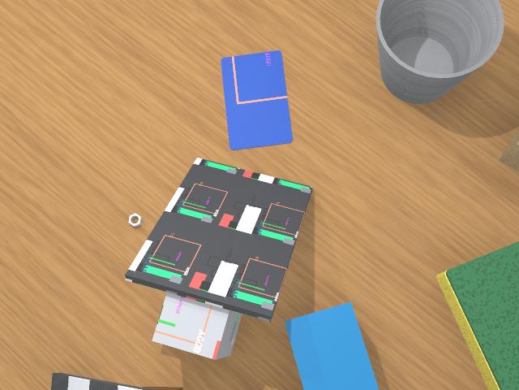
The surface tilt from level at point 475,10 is 80 degrees.
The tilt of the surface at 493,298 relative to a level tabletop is 0 degrees.
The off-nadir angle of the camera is 14 degrees.
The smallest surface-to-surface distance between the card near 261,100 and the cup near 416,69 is 81 mm.
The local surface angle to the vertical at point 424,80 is 9 degrees.
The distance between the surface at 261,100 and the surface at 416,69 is 141 mm.
